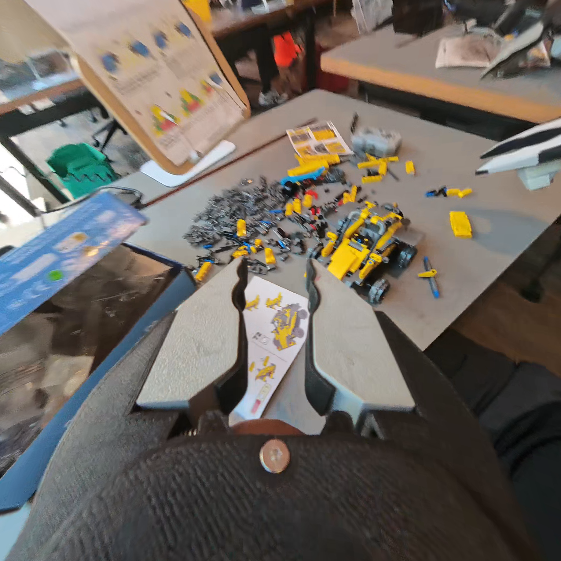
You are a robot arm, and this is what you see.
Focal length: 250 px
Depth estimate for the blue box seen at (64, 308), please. 0.318 metres
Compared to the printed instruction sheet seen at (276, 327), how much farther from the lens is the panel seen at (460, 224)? 0.068 metres
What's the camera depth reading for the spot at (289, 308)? 0.370 metres
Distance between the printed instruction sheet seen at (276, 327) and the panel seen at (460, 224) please 0.355 metres
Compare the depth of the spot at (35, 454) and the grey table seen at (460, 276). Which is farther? the grey table seen at (460, 276)
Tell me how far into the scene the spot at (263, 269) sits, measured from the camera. 0.421 metres
